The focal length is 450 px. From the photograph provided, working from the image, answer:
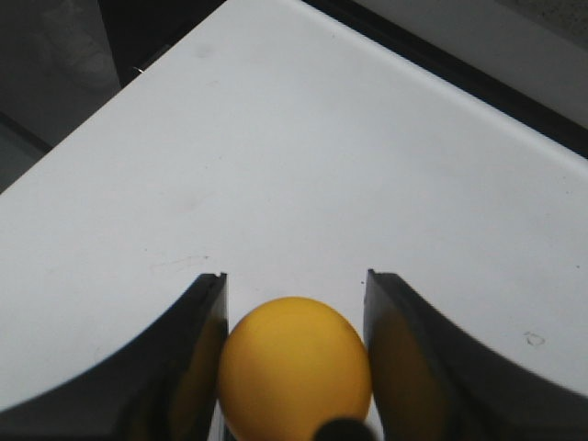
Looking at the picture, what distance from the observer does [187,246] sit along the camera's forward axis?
7.86 inches

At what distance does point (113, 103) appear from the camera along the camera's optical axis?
0.229m

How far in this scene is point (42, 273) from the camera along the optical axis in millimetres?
185

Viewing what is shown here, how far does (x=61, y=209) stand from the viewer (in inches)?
7.81

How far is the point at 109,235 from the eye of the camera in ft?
0.645

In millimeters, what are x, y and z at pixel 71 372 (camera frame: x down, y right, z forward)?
(64, -84, 170)

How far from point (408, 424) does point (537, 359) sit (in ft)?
0.457

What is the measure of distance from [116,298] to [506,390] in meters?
0.157

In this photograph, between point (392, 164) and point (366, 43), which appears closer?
point (392, 164)

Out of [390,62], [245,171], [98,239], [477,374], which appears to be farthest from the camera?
[390,62]

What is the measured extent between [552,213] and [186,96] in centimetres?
20.1

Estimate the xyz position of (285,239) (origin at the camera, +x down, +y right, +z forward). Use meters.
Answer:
(0.018, -0.004, 0.208)

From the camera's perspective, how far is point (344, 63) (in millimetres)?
265

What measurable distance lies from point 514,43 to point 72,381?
25.2cm

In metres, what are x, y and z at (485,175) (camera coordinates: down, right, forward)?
(-0.013, 0.102, 0.241)

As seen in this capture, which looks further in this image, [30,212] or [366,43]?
[366,43]

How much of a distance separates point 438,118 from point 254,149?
107mm

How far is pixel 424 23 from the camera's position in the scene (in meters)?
0.263

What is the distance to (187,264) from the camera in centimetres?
19.6

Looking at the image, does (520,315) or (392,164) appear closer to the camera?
(520,315)

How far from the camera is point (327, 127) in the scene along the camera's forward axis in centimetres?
24.2

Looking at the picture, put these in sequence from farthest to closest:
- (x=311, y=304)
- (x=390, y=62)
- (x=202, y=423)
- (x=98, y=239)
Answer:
(x=390, y=62)
(x=98, y=239)
(x=311, y=304)
(x=202, y=423)
